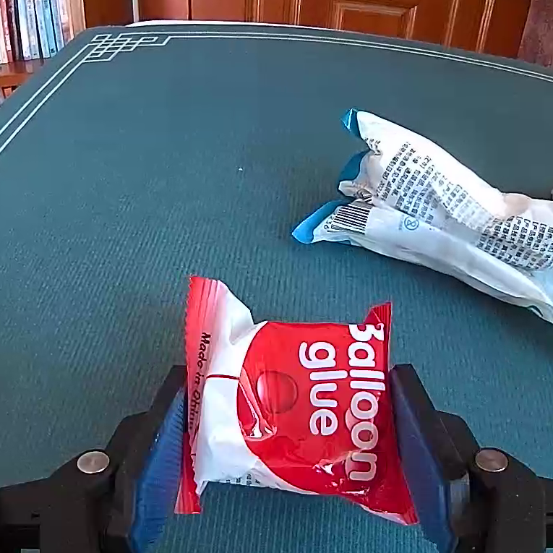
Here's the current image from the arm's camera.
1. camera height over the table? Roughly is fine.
5 inches
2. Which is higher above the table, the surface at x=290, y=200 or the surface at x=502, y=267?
The surface at x=502, y=267
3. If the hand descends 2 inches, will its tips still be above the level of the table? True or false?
False
